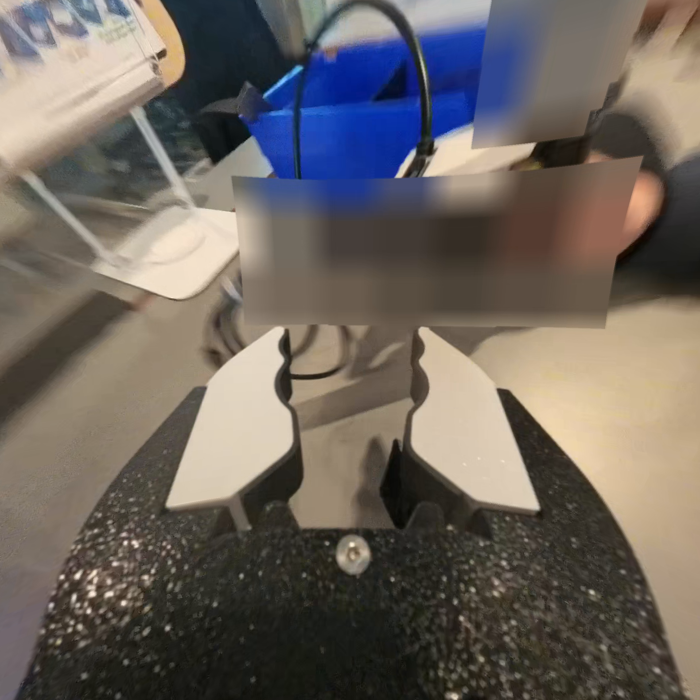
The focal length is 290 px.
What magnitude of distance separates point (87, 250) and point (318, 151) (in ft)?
8.130

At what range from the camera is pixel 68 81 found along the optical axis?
284 mm

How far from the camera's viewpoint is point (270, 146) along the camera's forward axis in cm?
39.1

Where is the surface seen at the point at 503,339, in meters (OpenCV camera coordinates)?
(0.125, -0.009, 0.239)

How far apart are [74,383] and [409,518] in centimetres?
35.7

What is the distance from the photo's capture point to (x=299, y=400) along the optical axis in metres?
0.245

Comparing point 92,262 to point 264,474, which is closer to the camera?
point 264,474

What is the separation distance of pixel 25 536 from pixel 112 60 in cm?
45.3

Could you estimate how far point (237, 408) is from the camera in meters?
0.084

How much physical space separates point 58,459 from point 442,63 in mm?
631

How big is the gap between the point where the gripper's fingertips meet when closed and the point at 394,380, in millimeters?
106

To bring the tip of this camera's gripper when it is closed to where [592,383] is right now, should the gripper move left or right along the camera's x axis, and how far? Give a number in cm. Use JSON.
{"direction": "right", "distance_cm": 17.0}

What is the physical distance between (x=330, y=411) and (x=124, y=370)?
232 mm

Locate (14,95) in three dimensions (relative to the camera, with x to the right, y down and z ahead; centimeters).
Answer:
(-29.6, -22.5, 25.9)

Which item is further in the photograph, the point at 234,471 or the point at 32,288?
the point at 32,288

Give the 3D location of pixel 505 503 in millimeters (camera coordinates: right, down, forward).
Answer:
(32, 32, 61)

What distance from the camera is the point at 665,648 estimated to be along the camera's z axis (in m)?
0.043

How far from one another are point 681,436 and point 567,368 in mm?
68

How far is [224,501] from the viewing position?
61 millimetres

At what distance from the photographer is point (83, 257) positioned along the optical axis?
1.978 meters

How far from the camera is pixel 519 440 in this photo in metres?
0.075

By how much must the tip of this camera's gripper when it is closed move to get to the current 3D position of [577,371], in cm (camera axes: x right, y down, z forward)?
(16.4, 2.5, 6.9)

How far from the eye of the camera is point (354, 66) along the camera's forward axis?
44.4cm

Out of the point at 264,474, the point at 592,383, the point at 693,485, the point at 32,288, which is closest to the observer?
the point at 264,474

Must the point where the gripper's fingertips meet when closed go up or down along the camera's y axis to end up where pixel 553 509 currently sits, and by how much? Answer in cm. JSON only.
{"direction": "down", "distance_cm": 4.2}

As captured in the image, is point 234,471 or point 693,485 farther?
point 693,485

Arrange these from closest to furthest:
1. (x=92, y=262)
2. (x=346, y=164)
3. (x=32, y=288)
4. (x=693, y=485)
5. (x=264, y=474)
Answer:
(x=264, y=474)
(x=693, y=485)
(x=346, y=164)
(x=92, y=262)
(x=32, y=288)
